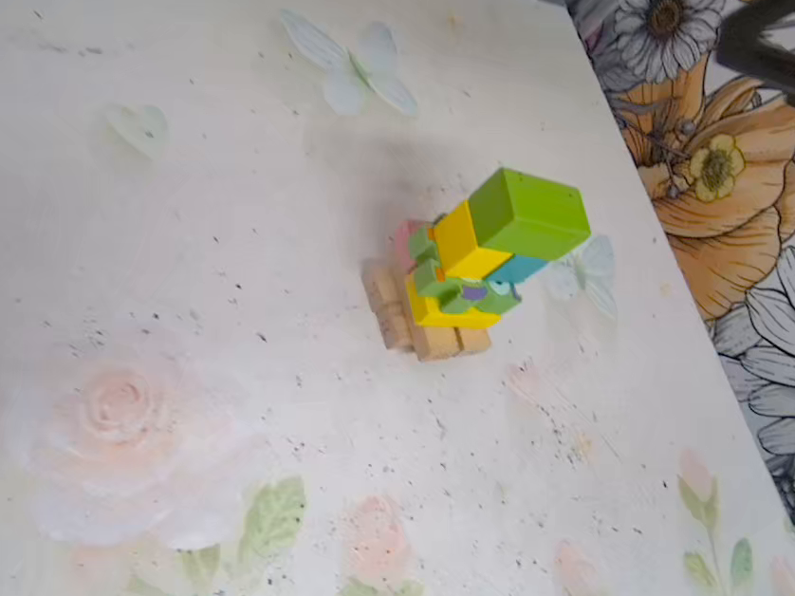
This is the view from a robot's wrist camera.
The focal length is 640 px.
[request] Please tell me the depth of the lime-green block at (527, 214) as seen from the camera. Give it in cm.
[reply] Maybe 33.2 centimeters.
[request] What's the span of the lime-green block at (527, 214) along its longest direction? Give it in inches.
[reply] close to 2.7 inches
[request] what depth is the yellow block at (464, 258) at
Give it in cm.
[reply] Close to 35.6 centimeters.
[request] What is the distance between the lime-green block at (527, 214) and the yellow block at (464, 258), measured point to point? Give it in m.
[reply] Around 0.042 meters.
